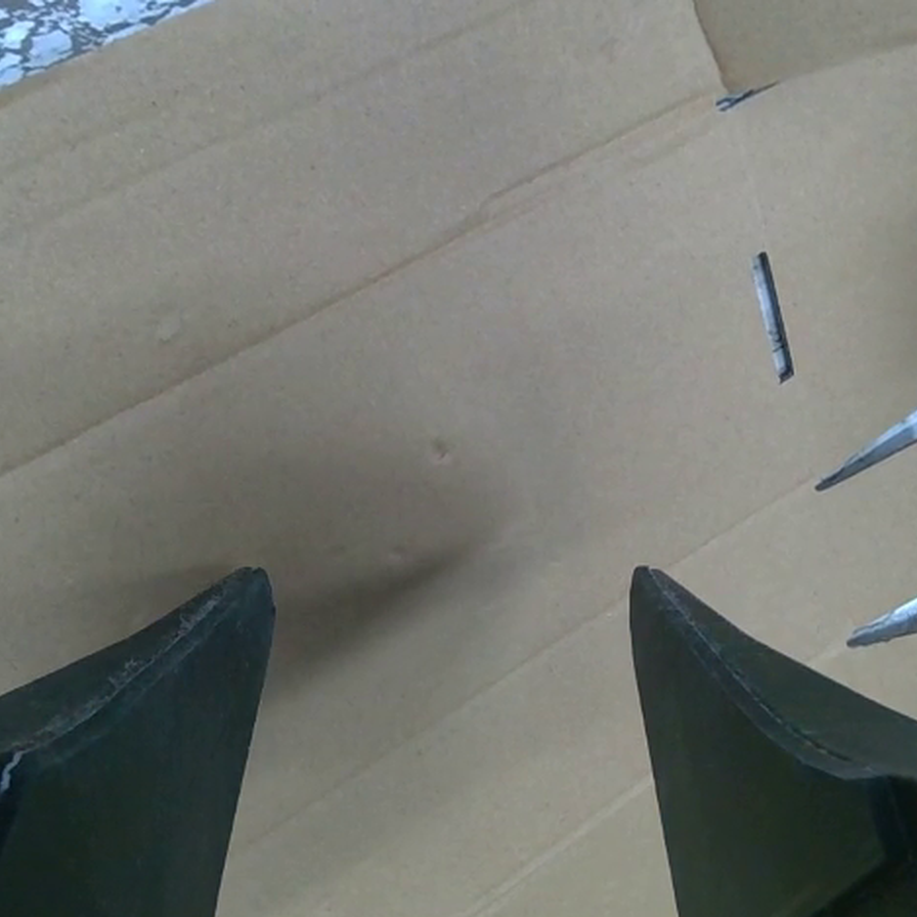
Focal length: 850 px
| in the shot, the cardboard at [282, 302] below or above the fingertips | above |
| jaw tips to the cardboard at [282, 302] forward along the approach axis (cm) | 3.5 |
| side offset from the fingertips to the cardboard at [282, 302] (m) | 0.028 to the left |
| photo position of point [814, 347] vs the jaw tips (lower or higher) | higher |
